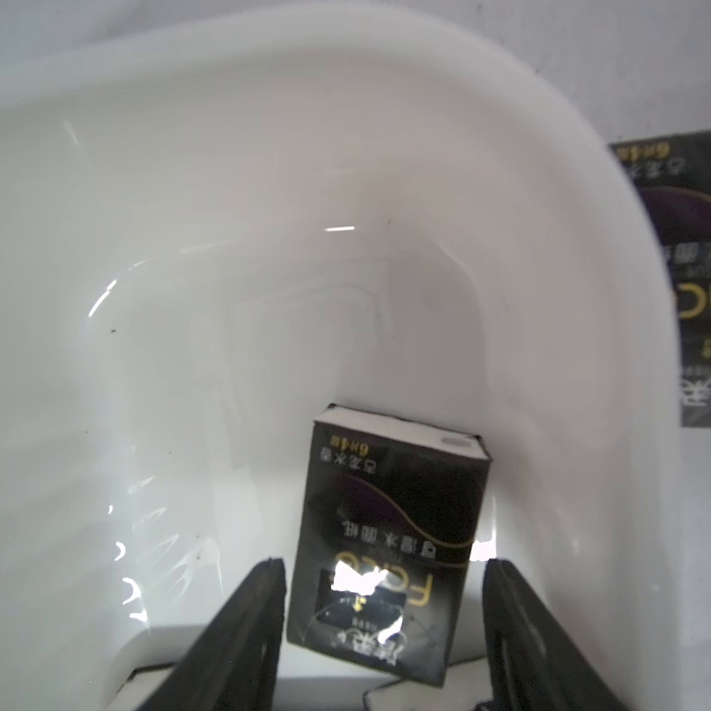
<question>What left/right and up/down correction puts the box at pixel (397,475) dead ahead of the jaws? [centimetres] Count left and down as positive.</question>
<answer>-0.2, -1.6</answer>
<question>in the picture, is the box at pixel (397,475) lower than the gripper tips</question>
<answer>no</answer>
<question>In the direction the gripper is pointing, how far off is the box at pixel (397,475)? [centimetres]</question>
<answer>1.7</answer>
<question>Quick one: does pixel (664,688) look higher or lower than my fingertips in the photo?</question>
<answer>lower</answer>
